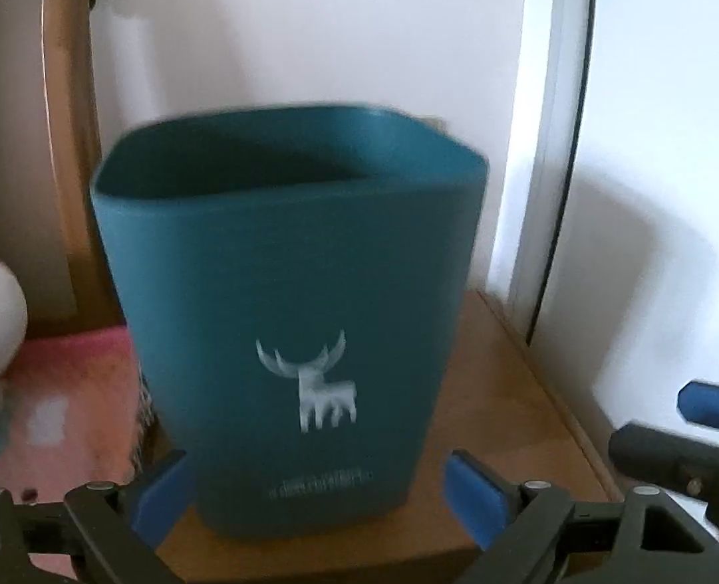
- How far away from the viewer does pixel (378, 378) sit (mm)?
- 288 mm.
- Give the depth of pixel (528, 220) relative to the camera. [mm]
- 652 mm.
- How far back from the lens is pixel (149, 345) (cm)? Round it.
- 25 cm.
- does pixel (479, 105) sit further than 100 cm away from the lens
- No.
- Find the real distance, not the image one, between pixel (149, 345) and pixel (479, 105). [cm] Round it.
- 54 cm.
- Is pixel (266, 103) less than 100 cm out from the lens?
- Yes.
